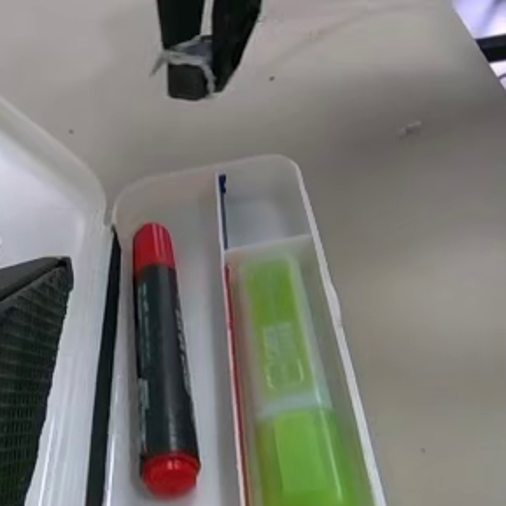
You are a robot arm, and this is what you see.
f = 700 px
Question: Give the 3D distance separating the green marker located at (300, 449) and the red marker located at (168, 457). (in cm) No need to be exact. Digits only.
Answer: 4

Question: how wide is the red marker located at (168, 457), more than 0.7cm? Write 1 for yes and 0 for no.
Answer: 1

